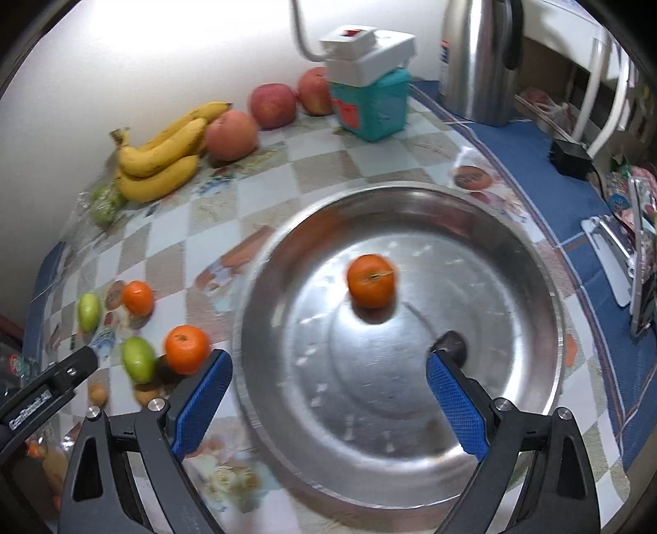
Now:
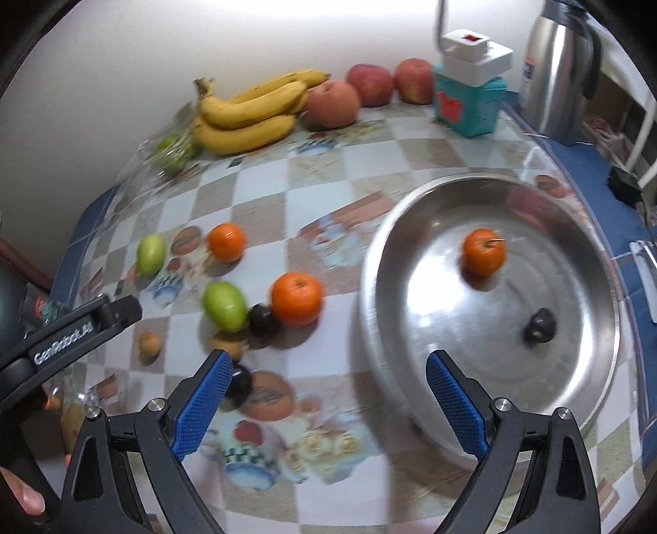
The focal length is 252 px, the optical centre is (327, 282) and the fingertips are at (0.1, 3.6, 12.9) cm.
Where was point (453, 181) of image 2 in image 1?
[329, 204]
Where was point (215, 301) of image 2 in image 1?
[128, 357]
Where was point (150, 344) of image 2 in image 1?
[98, 395]
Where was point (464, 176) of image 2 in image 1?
[349, 193]
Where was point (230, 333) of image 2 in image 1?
[143, 384]
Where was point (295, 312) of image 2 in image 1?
[179, 364]
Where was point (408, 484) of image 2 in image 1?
[314, 516]
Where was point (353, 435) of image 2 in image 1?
[253, 471]
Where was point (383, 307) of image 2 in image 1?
[253, 358]
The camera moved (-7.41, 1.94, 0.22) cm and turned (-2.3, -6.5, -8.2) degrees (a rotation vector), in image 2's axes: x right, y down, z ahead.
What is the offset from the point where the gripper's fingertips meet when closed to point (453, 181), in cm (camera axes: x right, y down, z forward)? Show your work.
Same point in image 1: (329, 204)
Lens distortion: too large to triangulate
Depth ~ 18.2 cm
Right of the camera ~ 10.7 cm
Down from the camera ~ -8.6 cm
Offset = (right, down, depth) - fingertips = (10.7, -8.6, 18.2) - (0.1, 3.6, 12.9) = (10.6, -12.2, 5.3) cm
Would closing now pinch that exact spot? no
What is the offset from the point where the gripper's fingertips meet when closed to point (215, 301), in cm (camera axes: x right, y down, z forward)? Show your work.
Same point in image 1: (128, 357)
Lens distortion: too large to triangulate
Depth ~ 17.4 cm
Right of the camera ~ -8.3 cm
Down from the camera ~ 1.4 cm
Offset = (right, down, depth) - fingertips = (-8.3, 1.4, 17.4) - (0.1, 3.6, 12.9) = (-8.4, -2.2, 4.5) cm
Would closing now pinch that exact spot? no
